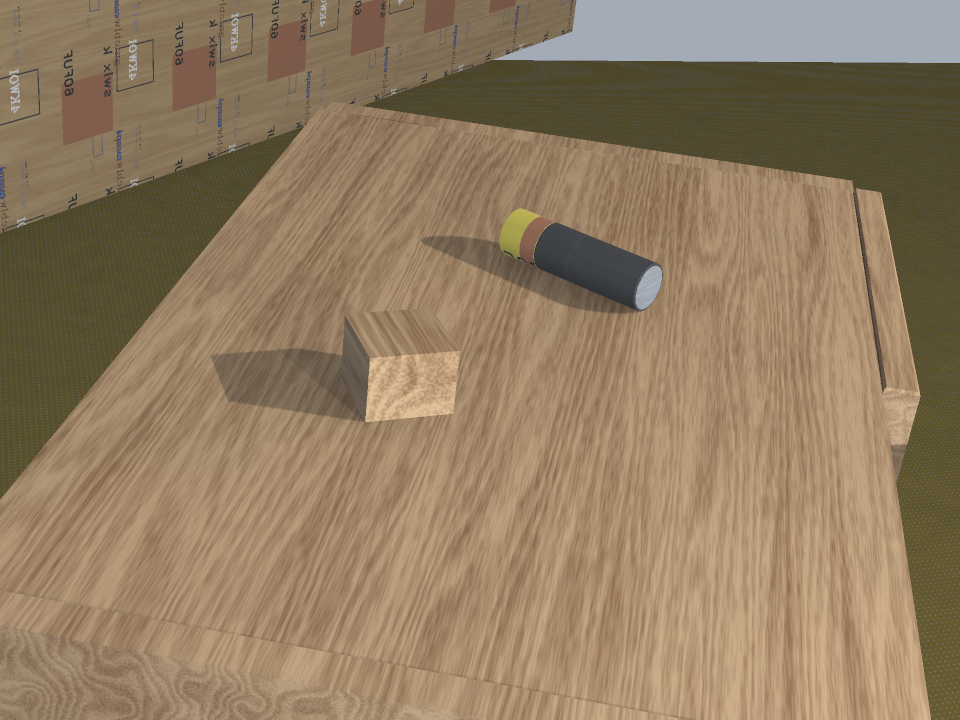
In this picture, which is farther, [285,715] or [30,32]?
[30,32]

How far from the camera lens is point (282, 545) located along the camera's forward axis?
45.2 cm

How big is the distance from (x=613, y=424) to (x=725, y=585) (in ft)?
0.308

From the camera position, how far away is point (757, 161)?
4.673 m

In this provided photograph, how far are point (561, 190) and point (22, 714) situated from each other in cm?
38.9

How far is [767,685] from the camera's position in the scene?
41.8 centimetres

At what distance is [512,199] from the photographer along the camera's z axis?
2.318 feet

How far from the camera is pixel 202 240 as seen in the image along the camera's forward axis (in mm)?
3770

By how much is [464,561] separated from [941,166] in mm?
4643

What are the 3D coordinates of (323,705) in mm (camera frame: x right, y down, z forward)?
(-42, 92, 401)

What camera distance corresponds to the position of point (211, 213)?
154.28 inches

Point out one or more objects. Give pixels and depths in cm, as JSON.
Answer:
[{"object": "block", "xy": [399, 364], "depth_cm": 51.2}]

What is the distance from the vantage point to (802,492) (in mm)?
507

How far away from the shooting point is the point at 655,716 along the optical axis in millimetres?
401

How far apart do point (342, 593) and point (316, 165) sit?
329 millimetres

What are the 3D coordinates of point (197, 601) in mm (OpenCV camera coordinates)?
(-80, 68, 425)

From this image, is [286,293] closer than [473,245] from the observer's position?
Yes
